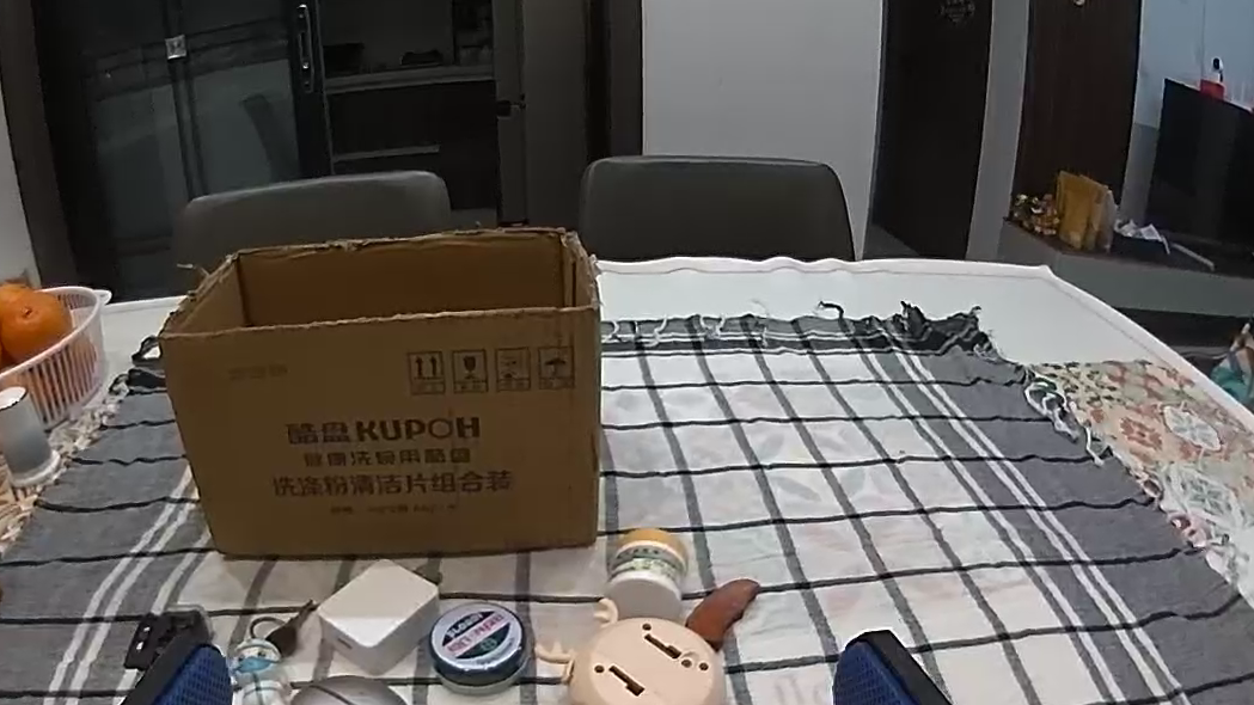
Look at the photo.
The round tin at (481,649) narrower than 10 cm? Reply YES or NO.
YES

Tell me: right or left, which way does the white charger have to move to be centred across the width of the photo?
right

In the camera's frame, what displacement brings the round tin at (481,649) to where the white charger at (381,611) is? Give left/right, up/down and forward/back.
left by 5.1 cm / up by 1.3 cm / forward by 1.7 cm

